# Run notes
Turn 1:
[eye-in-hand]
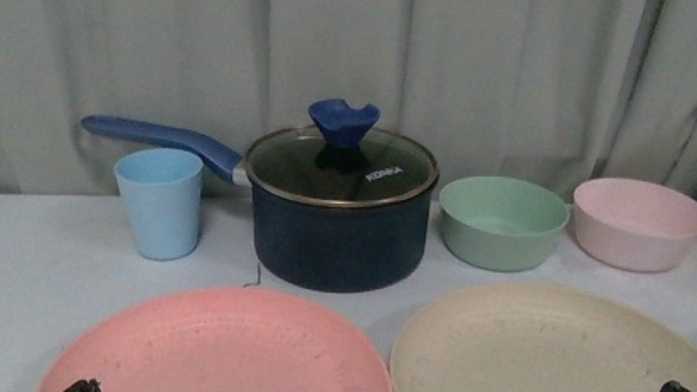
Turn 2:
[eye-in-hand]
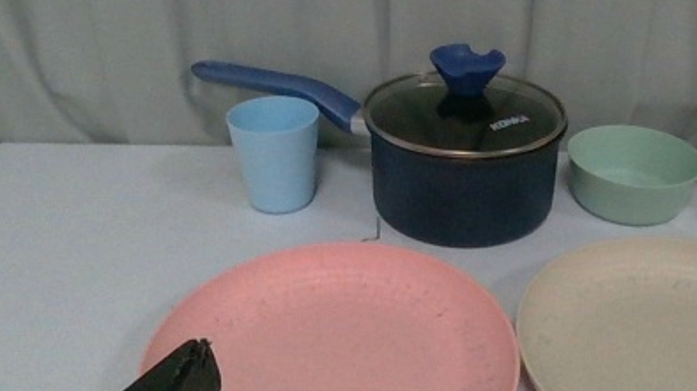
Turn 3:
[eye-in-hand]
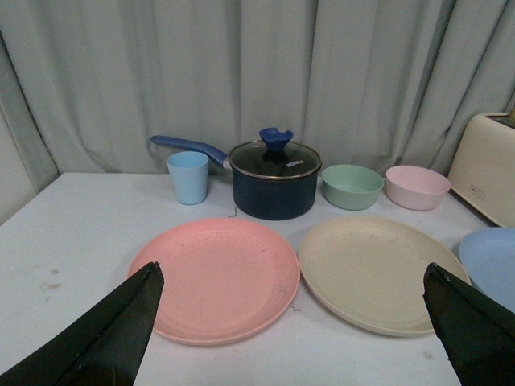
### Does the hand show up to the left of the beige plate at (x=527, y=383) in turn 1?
Yes.

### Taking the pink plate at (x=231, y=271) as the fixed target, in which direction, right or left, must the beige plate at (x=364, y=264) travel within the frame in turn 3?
Left.

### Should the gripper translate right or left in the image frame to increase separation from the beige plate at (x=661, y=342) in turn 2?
Left.

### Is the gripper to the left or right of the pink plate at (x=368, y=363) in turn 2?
Right.

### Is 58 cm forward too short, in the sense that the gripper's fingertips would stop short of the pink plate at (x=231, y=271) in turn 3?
No.

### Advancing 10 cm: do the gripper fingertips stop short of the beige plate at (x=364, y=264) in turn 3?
Yes.

